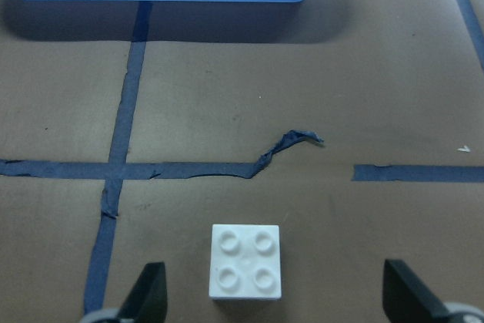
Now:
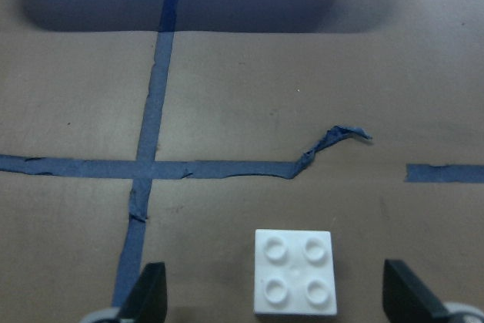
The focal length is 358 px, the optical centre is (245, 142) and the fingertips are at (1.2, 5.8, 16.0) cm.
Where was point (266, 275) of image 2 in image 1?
[220, 264]
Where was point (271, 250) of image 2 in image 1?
[225, 243]
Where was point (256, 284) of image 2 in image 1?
[211, 272]
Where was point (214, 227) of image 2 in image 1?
[178, 222]
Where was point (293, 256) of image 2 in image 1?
[244, 247]
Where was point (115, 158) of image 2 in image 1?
[88, 160]
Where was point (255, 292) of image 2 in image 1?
[210, 279]
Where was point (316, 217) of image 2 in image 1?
[271, 212]
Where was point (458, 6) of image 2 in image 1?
[410, 18]
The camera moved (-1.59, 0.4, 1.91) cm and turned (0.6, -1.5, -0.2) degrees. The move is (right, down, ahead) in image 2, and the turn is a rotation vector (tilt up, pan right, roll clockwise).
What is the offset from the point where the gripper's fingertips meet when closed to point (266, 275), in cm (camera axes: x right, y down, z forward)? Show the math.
In image 1: (220, 264)
Lens distortion: small
Without the rotation = (220, 264) rotated by (-0.6, 1.5, 0.2) degrees = (229, 268)
Parallax in x = 229 − 266 = -37 px
Pixels from centre = 229 − 245 = -16 px
Depth = (focal length × move right − pixels from centre × move ahead) ÷ parallax = (358 × (-1.59) − (-16) × 1.91) ÷ (-37) = (-569.22 − (-30.56)) ÷ (-37) = -538.66 ÷ (-37) = 14.6 cm
Right of the camera = (x − centre x) × depth ÷ focal length = (266 − 245) × 14.6 ÷ 358 = 0.9 cm
Down from the camera = (y − centre y) × depth ÷ focal length = (275 − 142) × 14.6 ÷ 358 = 5.4 cm
Offset = (right, down, depth) − fingertips = (0.9, 5.4, 14.6) − (1.2, 5.8, 16.0) = (-0.3, -0.4, -1.4) cm
Between the fingers? yes
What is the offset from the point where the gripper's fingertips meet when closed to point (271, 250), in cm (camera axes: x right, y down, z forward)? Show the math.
In image 1: (225, 243)
Lens distortion: small
Without the rotation = (225, 243) rotated by (-0.6, 1.5, 0.2) degrees = (234, 247)
Parallax in x = 234 − 271 = -37 px
Pixels from centre = 234 − 245 = -11 px
Depth = (focal length × move right − pixels from centre × move ahead) ÷ parallax = (358 × (-1.59) − (-11) × 1.91) ÷ (-37) = (-569.22 − (-21.01)) ÷ (-37) = -548.21 ÷ (-37) = 14.8 cm
Right of the camera = (x − centre x) × depth ÷ focal length = (271 − 245) × 14.8 ÷ 358 = 1.1 cm
Down from the camera = (y − centre y) × depth ÷ focal length = (250 − 142) × 14.8 ÷ 358 = 4.5 cm
Offset = (right, down, depth) − fingertips = (1.1, 4.5, 14.8) − (1.2, 5.8, 16.0) = (-0.1, -1.3, -1.2) cm
Between the fingers? maybe
